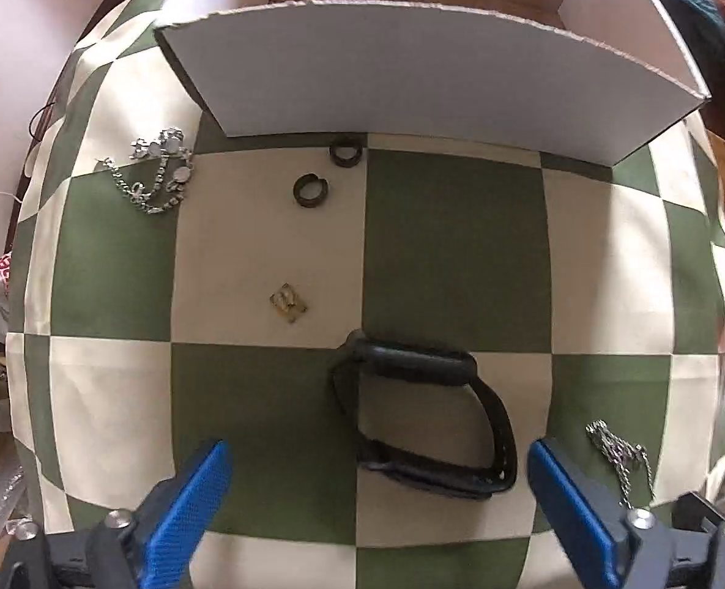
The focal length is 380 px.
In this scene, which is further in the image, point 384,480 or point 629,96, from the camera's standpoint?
point 384,480

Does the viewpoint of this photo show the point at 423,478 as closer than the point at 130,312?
Yes

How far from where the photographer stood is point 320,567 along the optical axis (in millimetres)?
123

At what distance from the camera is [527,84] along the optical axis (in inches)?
3.98

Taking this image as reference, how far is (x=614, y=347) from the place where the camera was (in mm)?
135

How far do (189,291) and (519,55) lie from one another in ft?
0.462

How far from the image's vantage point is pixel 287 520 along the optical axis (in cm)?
12.6

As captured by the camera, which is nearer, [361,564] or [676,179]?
[361,564]

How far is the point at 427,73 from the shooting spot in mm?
104

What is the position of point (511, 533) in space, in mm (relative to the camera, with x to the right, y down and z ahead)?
(63, 99, 125)

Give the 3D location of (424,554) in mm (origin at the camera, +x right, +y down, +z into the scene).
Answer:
(25, 105, 124)

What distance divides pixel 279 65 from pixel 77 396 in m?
0.159

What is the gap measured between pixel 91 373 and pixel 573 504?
184 mm

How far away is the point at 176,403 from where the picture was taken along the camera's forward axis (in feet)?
0.430

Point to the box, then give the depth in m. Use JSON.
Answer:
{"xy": [425, 81], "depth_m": 0.108}

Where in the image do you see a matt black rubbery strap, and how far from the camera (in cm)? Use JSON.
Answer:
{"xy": [425, 423], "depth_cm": 13.1}

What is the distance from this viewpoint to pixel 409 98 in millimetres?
119

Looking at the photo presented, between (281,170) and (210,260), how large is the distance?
45 mm

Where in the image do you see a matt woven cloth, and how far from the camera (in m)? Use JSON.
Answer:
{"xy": [453, 259], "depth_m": 0.139}

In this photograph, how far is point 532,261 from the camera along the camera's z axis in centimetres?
13.9
